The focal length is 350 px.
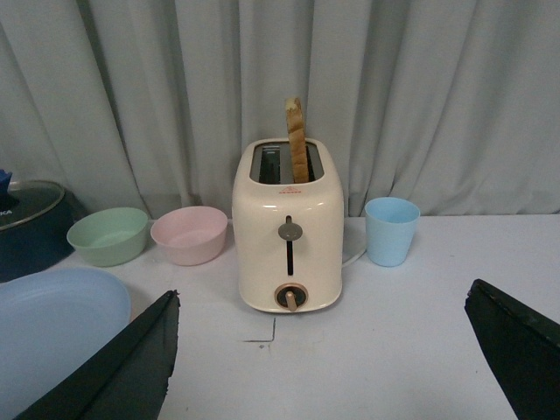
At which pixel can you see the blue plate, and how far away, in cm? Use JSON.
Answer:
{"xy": [52, 324], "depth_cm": 41.8}

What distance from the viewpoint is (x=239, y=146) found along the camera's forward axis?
0.537 metres

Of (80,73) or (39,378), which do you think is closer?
(39,378)

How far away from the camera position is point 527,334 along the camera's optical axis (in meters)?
0.074

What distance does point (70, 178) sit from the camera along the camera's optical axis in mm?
562

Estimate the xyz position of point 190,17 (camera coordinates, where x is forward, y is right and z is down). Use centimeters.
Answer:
(42.6, -11.1, -24.2)

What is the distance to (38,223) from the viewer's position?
0.484 meters

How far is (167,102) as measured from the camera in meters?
0.488

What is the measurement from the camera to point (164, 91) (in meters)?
0.478

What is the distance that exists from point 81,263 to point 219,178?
0.248 m

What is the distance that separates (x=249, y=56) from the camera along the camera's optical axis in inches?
17.67

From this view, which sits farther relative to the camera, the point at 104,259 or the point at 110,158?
the point at 110,158

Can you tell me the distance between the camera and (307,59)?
47.2cm

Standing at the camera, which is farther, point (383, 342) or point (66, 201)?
point (66, 201)

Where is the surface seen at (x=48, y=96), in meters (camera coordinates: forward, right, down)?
(0.486, -0.327, -0.166)

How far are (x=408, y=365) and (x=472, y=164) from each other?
35.4cm

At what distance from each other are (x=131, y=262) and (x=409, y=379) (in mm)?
410

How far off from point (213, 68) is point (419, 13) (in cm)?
27.2
